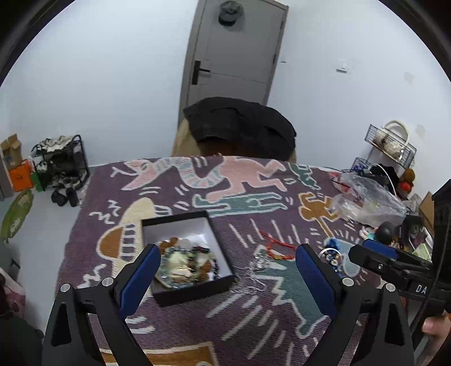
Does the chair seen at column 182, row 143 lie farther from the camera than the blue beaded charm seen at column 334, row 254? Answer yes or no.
Yes.

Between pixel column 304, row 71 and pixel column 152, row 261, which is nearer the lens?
Pixel column 152, row 261.

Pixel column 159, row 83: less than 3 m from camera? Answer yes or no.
Yes.

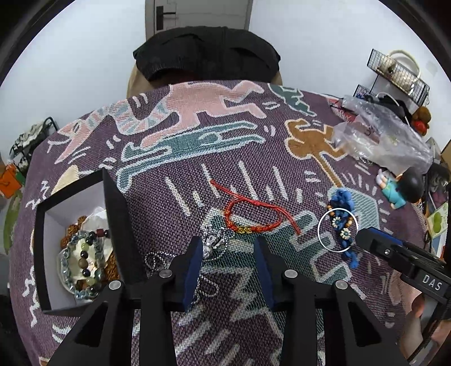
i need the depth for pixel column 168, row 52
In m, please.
About 0.349 m.

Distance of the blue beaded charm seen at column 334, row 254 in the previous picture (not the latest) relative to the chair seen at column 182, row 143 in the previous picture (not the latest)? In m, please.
About 0.590 m.

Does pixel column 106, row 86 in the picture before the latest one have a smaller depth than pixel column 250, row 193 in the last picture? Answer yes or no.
No.

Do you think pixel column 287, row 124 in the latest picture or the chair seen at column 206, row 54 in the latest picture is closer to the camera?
Pixel column 287, row 124 in the latest picture.

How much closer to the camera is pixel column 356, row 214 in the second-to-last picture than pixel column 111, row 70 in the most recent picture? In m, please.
0.414 m.

